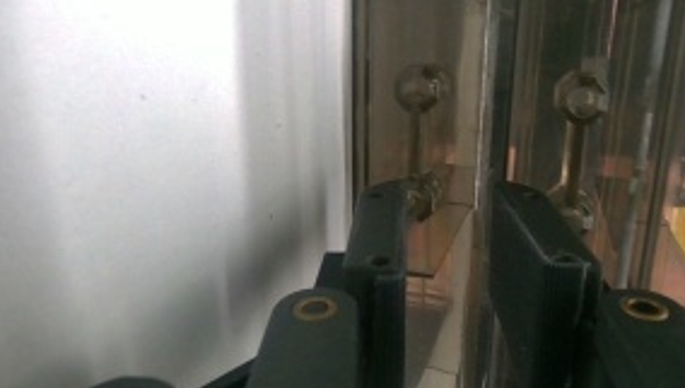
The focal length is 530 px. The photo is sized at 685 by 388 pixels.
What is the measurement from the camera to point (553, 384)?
2.84 inches

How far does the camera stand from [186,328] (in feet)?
0.23

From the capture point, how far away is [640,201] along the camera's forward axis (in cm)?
9.0

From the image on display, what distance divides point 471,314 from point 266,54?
0.07m

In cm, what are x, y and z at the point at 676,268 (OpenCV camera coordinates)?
(6.1, 1.4, 9.0)

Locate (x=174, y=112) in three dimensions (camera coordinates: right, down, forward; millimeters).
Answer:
(-21, -11, 70)

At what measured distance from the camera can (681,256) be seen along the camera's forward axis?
89mm

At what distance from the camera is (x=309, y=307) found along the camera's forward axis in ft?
0.23

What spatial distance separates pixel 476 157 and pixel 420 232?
0.02m

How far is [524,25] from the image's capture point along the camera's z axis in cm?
9.1

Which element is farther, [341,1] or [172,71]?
[341,1]

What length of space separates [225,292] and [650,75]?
80mm

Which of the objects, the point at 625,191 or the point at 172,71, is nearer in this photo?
the point at 172,71

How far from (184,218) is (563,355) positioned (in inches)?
2.20

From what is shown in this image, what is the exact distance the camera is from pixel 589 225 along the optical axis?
0.307 ft

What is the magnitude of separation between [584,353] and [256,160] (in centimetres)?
5.9

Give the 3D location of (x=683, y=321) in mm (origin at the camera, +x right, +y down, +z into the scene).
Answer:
(42, 16, 61)

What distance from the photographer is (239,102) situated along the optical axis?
0.08 m

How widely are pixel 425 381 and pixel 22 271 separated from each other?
9.8cm

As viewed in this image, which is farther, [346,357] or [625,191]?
[625,191]

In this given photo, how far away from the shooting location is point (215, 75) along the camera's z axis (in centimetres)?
7.7
